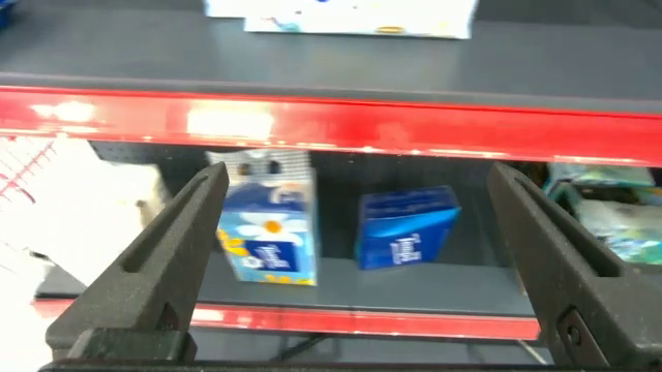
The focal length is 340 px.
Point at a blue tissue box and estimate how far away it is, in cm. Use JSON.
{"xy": [408, 218], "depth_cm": 47.2}
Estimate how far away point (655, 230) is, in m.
0.391
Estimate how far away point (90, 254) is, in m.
0.478
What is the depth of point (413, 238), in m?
0.509
